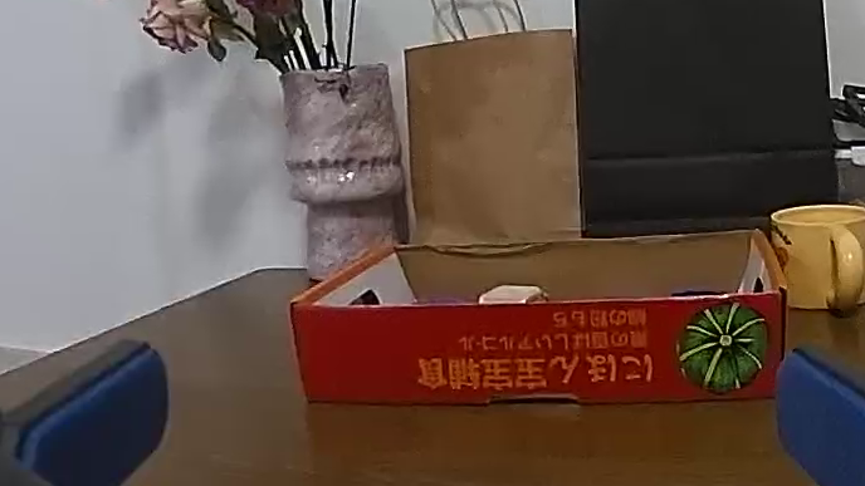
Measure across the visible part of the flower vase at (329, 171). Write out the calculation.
True size ≈ 12.3 cm
Edges: (290, 177), (401, 161)
Apparent size = √((401 - 290)² + (177 - 161)²) = 112 px
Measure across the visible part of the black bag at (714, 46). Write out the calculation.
True size ≈ 24.7 cm
Edges: (576, 54), (825, 41)
Apparent size = √((825 - 576)² + (54 - 41)²) = 249 px
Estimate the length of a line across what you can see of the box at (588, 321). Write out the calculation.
True size ≈ 32.1 cm
Edges: (293, 334), (784, 313)
Apparent size = √((784 - 293)² + (334 - 313)²) = 491 px
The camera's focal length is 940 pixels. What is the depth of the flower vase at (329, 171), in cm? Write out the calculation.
Distance = focal length · true size / apparent size = 940 · 12.3 / 112 = 103.2 cm
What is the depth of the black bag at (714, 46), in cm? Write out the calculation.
Distance = focal length · true size / apparent size = 940 · 24.7 / 249 = 93.2 cm
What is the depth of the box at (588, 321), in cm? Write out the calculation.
Distance = focal length · true size / apparent size = 940 · 32.1 / 491 = 61.5 cm
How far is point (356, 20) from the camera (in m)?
1.119
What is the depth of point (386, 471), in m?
0.494
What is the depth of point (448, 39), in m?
1.084
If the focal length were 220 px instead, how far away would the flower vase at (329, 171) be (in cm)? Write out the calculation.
Distance = focal length · true size / apparent size = 220 · 12.3 / 112 = 24.2 cm
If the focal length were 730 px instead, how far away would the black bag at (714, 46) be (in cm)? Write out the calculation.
Distance = focal length · true size / apparent size = 730 · 24.7 / 249 = 72.4 cm
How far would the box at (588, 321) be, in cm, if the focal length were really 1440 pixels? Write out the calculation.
Distance = focal length · true size / apparent size = 1440 · 32.1 / 491 = 94.1 cm
